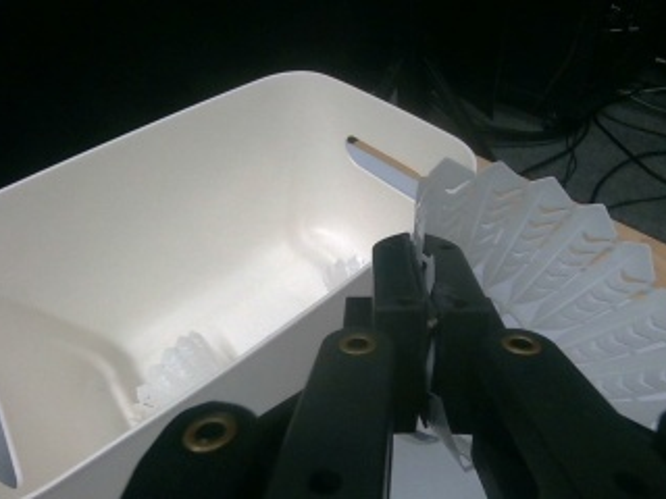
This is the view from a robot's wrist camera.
How much is the distance from the bin at pixel x=186, y=188 to the white shuttlecock at pixel x=562, y=271 in cm? Digits only.
25.2
How far does the surface at x=125, y=373 lie from the point of view of this shot in cm? Digits only.
33.7
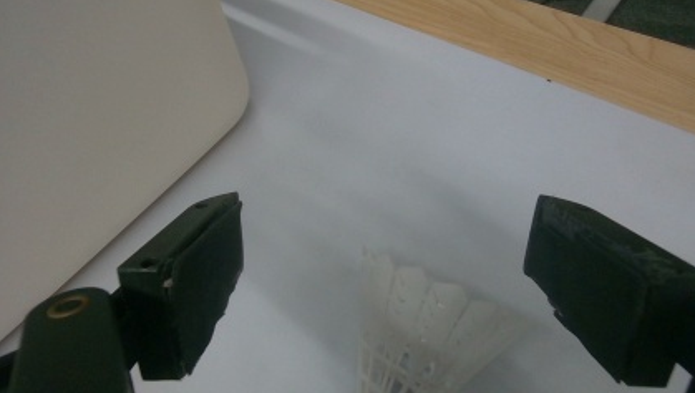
How much is the distance from the surface at x=173, y=47 to the surface at x=515, y=359 in cm? Digits only.
19.5
How far does the surface at x=515, y=359 lie from the point of view of this shot in cm? Digits only.
15.0
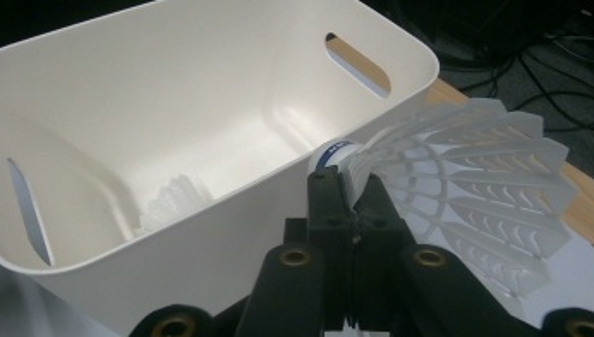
How much is the distance from the surface at x=163, y=26 to the white feathered shuttlecock at pixel x=464, y=186 in cm? Digits only.
24.4
How far does the surface at x=175, y=229 lie from the point of view of this shot in cm? Digits only.
16.1
